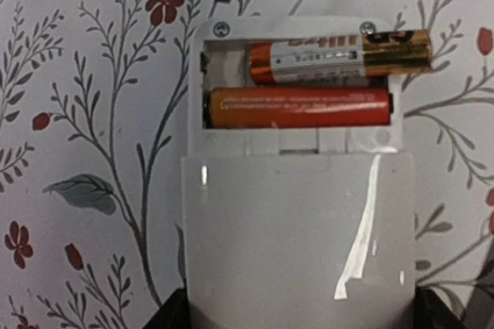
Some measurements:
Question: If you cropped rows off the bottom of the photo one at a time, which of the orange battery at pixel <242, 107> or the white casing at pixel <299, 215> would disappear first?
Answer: the white casing

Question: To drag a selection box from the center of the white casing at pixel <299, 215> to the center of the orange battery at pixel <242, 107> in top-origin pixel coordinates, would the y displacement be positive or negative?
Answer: negative

